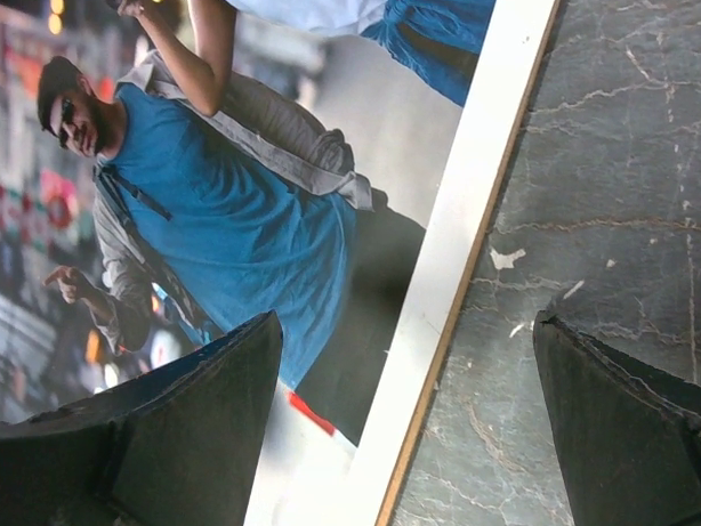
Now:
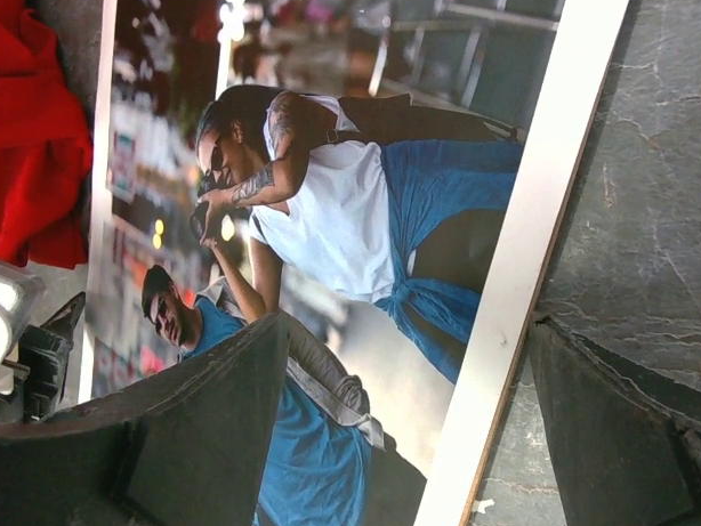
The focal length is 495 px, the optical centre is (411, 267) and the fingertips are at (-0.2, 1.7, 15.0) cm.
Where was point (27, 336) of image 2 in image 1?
out of view
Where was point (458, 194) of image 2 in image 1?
out of view
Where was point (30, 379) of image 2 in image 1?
out of view
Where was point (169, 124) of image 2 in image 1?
out of view
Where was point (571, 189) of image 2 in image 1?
out of view
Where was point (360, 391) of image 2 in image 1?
[341, 148]
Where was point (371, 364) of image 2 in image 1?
[356, 110]
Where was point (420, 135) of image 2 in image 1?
out of view
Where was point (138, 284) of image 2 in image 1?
[31, 89]
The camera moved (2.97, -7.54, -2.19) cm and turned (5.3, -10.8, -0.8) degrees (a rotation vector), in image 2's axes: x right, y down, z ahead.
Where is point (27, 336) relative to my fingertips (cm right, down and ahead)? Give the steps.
Same point in image 1: out of view, so can't triangulate
Depth ≈ 23.6 cm
Right of the camera ≈ -18.5 cm
Down from the camera ≈ 3.3 cm
Offset = (right, down, depth) − fingertips = (-18.5, 3.3, 23.6) − (-0.2, 1.7, 15.0) = (-18.3, 1.6, 8.6) cm
Between the fingers? no
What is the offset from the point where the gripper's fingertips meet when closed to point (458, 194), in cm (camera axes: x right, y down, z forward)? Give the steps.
Same point in image 1: out of view, so can't triangulate
Depth ≈ 16.5 cm
Right of the camera = (x − centre x) × depth ÷ focal length = (458 − 411) × 16.5 ÷ 495 = 1.6 cm
Down from the camera = (y − centre y) × depth ÷ focal length = (194 − 267) × 16.5 ÷ 495 = -2.4 cm
Offset = (right, down, depth) − fingertips = (1.6, -2.4, 16.5) − (-0.2, 1.7, 15.0) = (1.8, -4.1, 1.5) cm
Between the fingers? no
